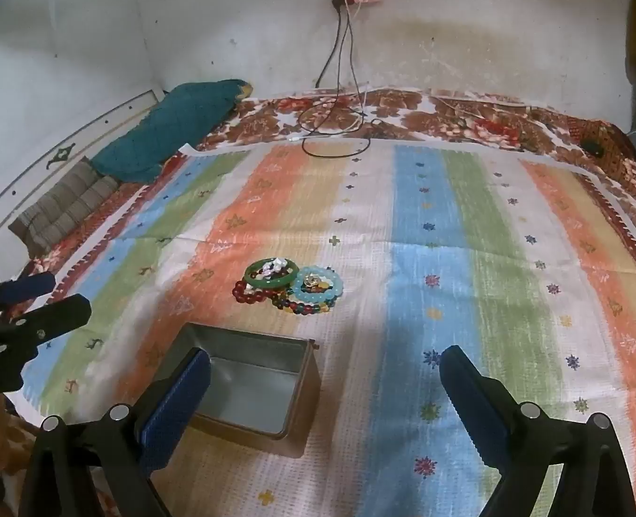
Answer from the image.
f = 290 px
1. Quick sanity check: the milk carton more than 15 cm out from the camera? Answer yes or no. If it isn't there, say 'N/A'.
N/A
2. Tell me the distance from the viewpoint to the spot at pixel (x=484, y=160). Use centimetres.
Close to 60.5 cm.
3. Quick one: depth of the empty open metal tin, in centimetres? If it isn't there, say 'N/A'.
It's 27.4 cm away.
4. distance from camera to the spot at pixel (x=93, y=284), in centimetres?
Roughly 44.6 cm from the viewpoint.
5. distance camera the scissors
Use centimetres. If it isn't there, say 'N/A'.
N/A
